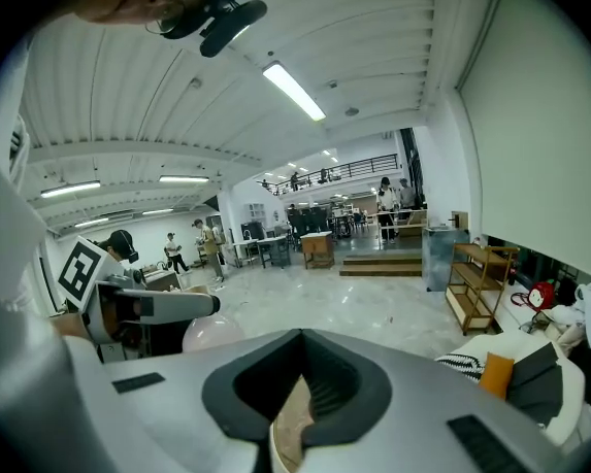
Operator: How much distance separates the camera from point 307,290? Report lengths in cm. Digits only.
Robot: 236.8
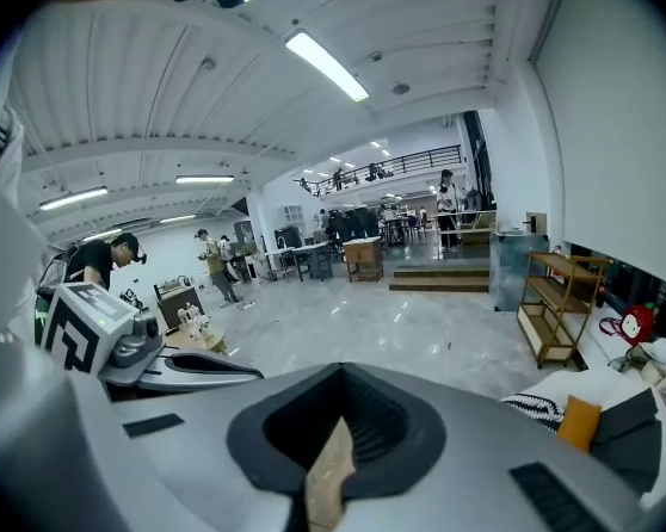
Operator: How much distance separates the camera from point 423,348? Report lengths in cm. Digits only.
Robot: 128.8
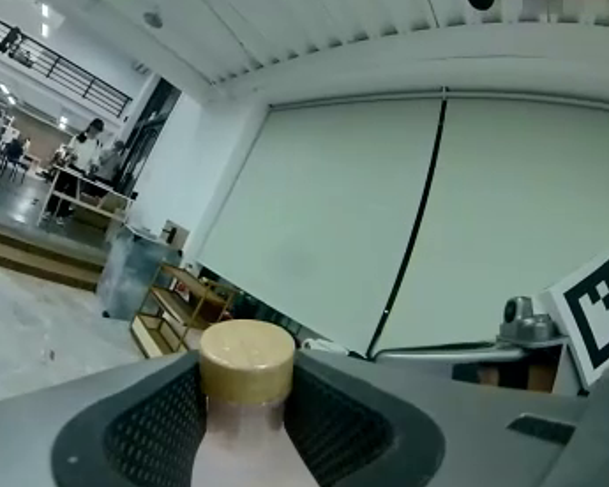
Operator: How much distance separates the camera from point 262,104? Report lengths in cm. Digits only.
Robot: 253.7
